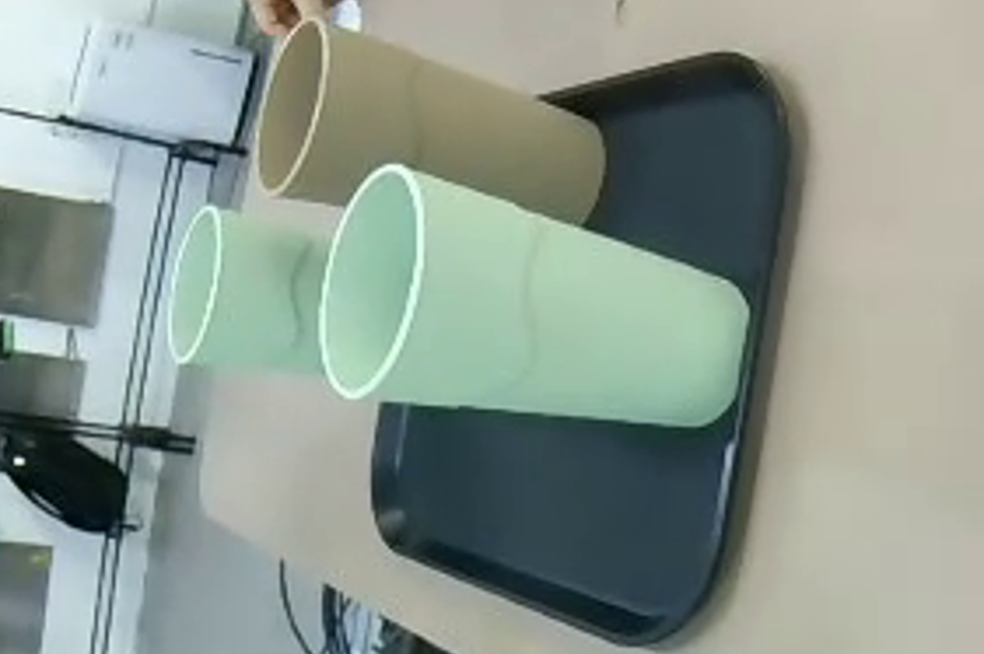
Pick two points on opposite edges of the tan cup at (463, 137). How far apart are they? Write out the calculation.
Actual size ≈ 16.9 cm
Edges: (265, 103), (603, 162)
Size in pixels = √((603 - 265)² + (162 - 103)²) = 343 px
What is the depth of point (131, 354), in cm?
412.8
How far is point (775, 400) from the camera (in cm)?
50.1
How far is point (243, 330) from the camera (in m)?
0.651
